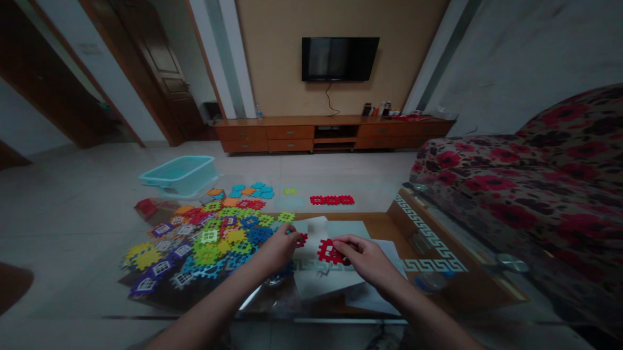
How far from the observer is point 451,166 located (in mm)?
1017

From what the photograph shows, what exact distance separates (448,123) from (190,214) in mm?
2526

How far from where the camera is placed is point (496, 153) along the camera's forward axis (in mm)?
998

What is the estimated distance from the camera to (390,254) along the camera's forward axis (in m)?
0.76

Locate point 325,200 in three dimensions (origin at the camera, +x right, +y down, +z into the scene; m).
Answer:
(0.052, 0.130, 0.631)

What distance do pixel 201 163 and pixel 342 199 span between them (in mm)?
610

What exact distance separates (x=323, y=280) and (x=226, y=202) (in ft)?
1.62

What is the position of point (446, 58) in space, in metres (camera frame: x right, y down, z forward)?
(1.256, -1.444, 1.657)

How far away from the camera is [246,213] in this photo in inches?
21.93

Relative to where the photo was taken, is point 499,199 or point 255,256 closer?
point 255,256

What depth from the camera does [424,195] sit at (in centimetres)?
133.6

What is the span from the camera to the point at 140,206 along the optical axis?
1.00 metres

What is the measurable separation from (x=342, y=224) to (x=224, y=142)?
1734 millimetres

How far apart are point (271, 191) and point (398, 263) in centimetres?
67.2

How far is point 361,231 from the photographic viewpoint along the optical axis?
54.1 cm

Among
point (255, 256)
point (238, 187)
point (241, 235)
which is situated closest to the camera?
point (255, 256)

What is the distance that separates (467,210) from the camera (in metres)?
0.95

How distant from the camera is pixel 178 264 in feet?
1.27

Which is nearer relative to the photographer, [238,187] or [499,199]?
[238,187]

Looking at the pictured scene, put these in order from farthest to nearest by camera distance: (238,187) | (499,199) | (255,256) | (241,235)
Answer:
(499,199) → (238,187) → (241,235) → (255,256)

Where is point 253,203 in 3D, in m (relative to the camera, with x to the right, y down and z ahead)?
(-0.220, 0.142, 0.607)

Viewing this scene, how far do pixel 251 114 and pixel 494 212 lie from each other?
2.23 metres
